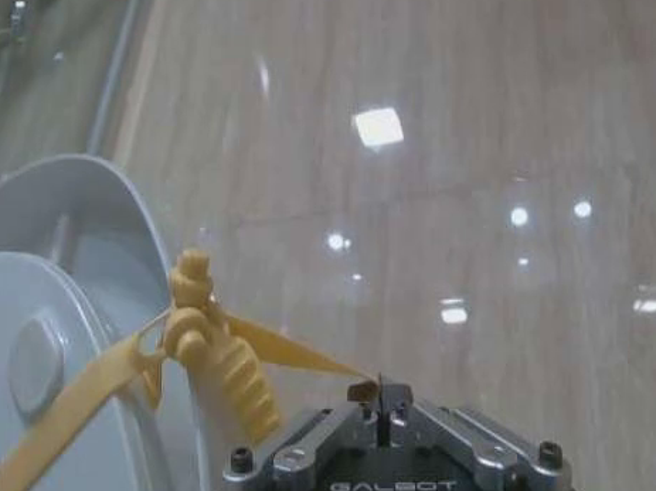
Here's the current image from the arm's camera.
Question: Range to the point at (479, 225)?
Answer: 0.569m

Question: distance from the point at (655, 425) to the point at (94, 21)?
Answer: 1.178m

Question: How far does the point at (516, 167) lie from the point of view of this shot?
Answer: 0.576m

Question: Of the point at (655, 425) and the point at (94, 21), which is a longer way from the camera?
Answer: The point at (94, 21)

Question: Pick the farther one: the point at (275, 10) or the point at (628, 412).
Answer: The point at (275, 10)

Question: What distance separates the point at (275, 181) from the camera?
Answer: 0.726m

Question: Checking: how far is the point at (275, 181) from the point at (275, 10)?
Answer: 0.302m

